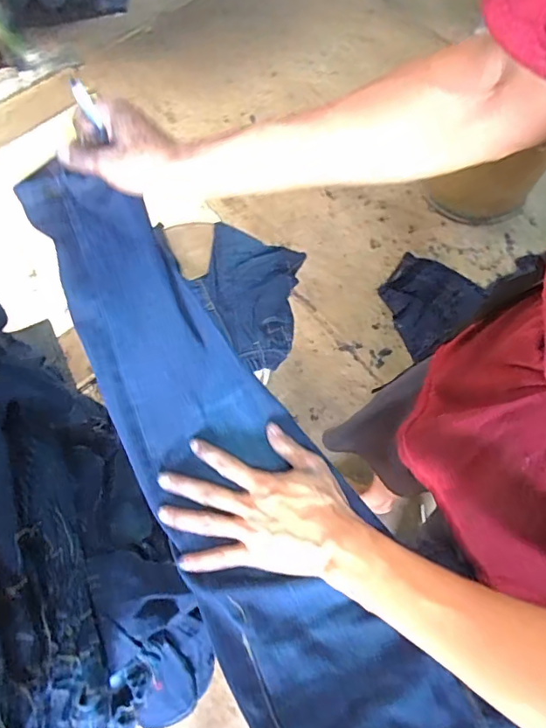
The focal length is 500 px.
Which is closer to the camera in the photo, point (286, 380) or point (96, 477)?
point (96, 477)

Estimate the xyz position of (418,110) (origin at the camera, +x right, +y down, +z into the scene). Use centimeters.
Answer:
(11.0, -19.3, 40.3)

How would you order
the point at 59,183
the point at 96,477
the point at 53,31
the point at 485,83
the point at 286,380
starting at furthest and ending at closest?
1. the point at 53,31
2. the point at 286,380
3. the point at 96,477
4. the point at 59,183
5. the point at 485,83

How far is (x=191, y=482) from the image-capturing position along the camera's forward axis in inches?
19.03

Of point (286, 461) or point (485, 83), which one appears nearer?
point (485, 83)

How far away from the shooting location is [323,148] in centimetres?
42.5

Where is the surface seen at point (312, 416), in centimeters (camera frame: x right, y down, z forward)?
(11.4, 16.1, 150.7)

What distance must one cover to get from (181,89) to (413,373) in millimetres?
1917

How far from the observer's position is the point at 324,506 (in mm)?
445

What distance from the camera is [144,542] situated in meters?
0.925

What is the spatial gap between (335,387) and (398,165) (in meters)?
1.147

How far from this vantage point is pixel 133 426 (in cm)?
49.6

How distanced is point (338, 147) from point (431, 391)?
265mm

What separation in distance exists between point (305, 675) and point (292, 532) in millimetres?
119

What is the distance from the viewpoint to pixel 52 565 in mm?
656

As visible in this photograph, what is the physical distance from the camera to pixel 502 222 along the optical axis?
6.092 feet

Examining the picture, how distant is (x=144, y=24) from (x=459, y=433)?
259.6 cm

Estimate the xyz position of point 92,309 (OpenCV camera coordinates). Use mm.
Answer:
(-182, -53, 491)

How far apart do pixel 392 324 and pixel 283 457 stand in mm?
1218

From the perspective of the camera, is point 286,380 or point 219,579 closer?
point 219,579

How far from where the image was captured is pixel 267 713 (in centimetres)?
40.1

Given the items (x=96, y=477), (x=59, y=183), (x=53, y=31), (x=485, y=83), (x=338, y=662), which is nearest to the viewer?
(x=485, y=83)

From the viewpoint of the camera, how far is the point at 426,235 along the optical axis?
1.818m
